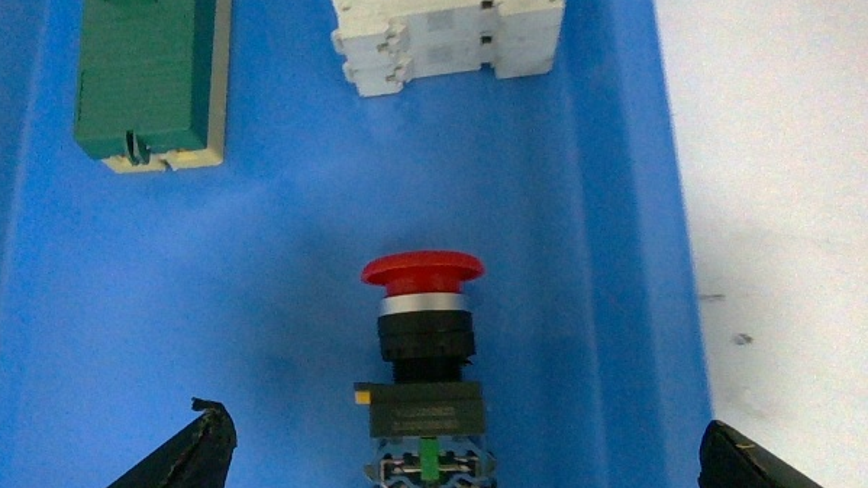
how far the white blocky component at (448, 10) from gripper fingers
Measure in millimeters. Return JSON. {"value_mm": 135}
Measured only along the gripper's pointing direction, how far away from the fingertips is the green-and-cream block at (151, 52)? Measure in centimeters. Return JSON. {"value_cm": 13.1}
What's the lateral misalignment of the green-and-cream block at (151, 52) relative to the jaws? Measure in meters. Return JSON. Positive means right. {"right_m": -0.094}
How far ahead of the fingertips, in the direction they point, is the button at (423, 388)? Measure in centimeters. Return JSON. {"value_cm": 4.6}
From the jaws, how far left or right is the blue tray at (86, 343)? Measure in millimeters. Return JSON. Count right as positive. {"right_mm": -122}
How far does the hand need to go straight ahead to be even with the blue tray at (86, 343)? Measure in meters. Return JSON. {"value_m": 0.091}
